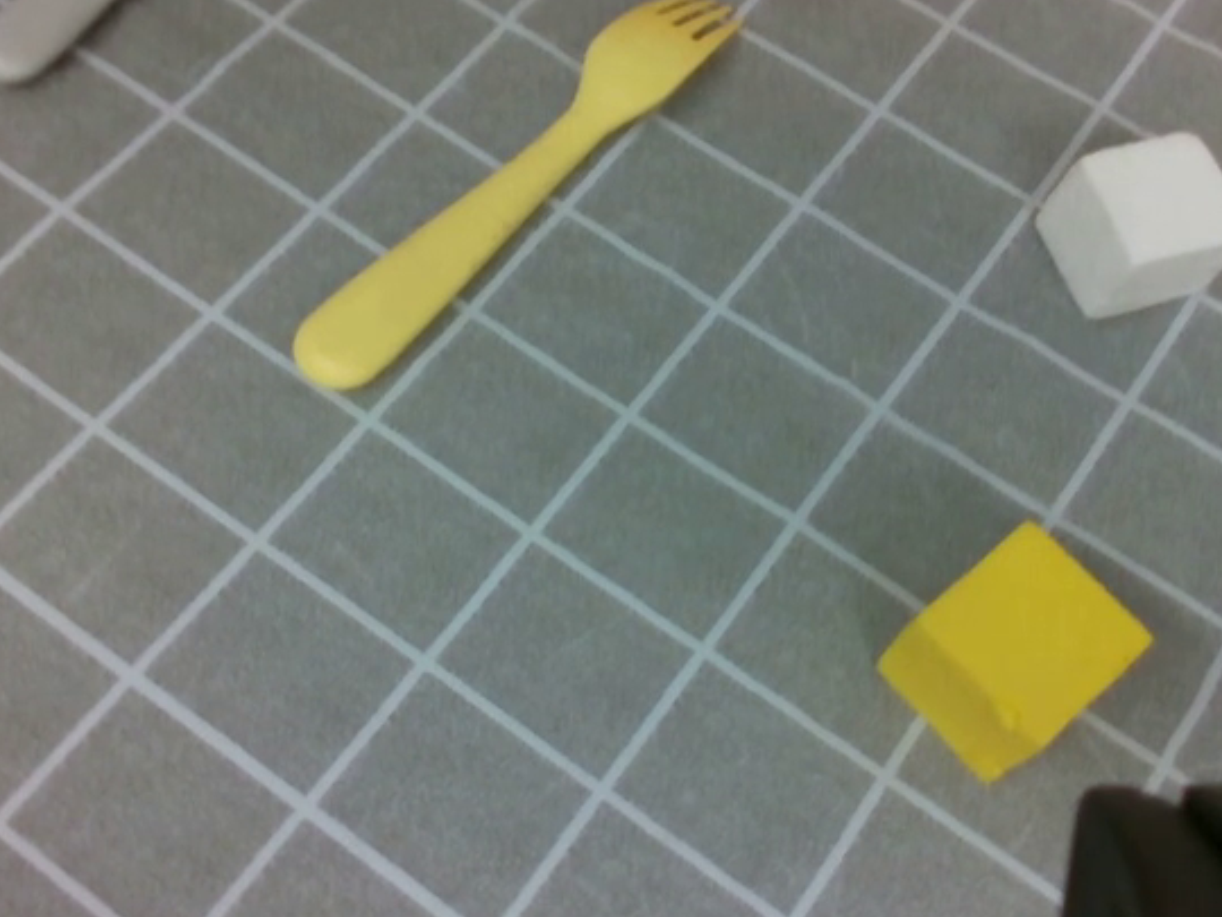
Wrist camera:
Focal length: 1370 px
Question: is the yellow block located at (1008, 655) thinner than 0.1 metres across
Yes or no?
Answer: Yes

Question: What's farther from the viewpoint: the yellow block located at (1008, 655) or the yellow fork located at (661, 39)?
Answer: yellow fork

